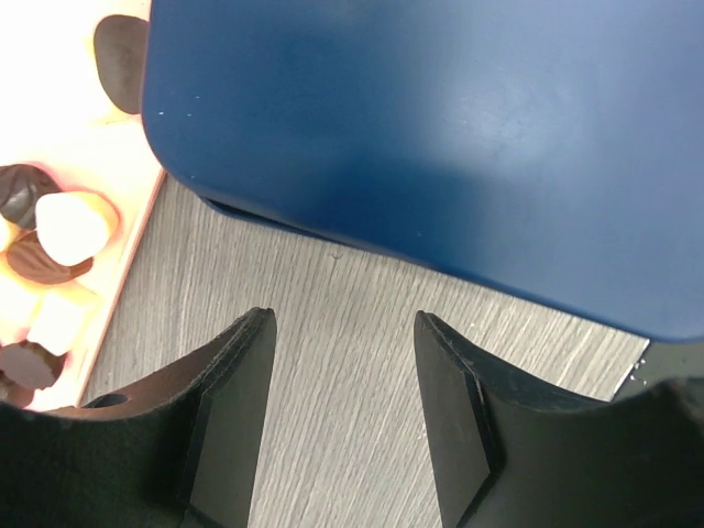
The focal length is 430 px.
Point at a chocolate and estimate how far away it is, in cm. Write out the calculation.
Pixel: (28, 259)
Opposite edges: (10, 245), (76, 276)
Apparent size = sqrt((76 - 10)**2 + (276 - 245)**2) = 73 px
Actual size ~ 3.2 cm
Depth = focal length * actual size / apparent size = 430 * 3.2 / 73 = 18.8 cm
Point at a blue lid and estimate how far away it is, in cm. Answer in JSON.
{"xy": [509, 145], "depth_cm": 11.0}
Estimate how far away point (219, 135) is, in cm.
11.5
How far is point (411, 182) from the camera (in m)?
0.116
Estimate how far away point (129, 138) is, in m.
0.188
